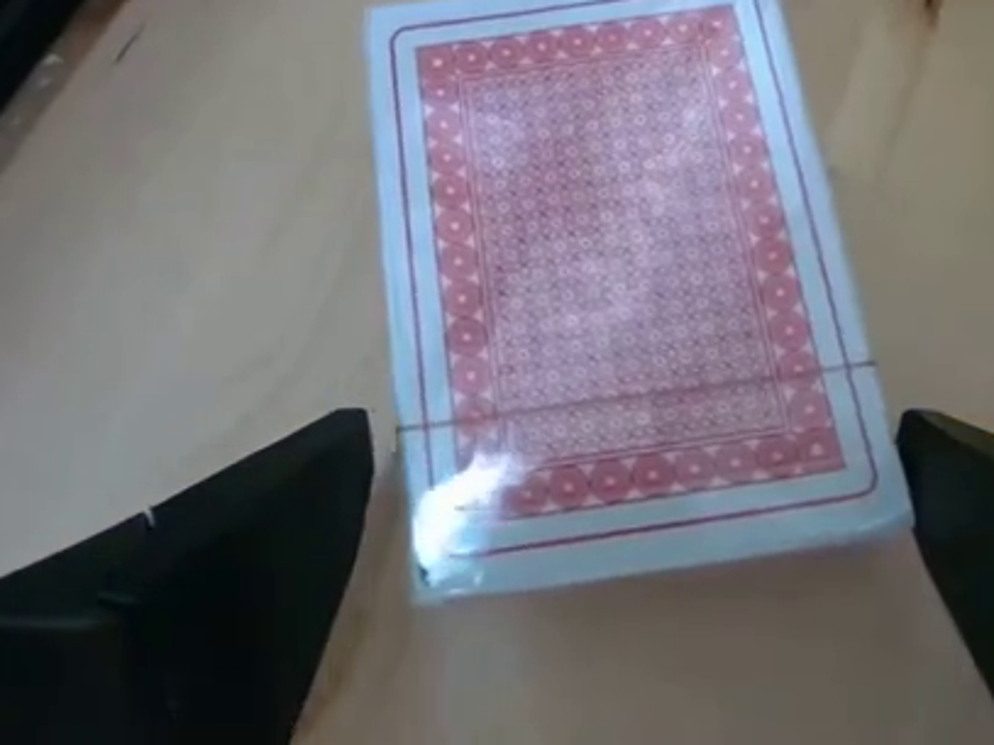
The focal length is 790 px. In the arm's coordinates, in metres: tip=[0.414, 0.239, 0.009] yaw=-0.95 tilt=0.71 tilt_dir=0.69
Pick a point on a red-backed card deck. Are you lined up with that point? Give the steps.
Red-backed card deck: at (626, 267)
Where the gripper would land, going straight down: (644, 451)
Offset right in the image ≈ -0.001 m
Offset up in the image ≈ 0.026 m
Image right, in the arm's axes = (cos(yaw), sin(yaw)) = (cos(-0.95), sin(-0.95)) = (0.582, -0.813)
Image up, in the arm's axes = (-sin(yaw), cos(yaw)) = (0.813, 0.582)
Move = offset right · image right + offset up · image up = -0.001 · (0.582, -0.813) + 0.026 · (0.813, 0.582) = (0.021, 0.016) m
Target = tip + move = (0.414, 0.239) + (0.021, 0.016) = (0.435, 0.255) m
Distance to move = √(0.021² + 0.016²) = 0.026 m
Lined up (within 0.02 m)? 0.026 ≥ 0.02, so no
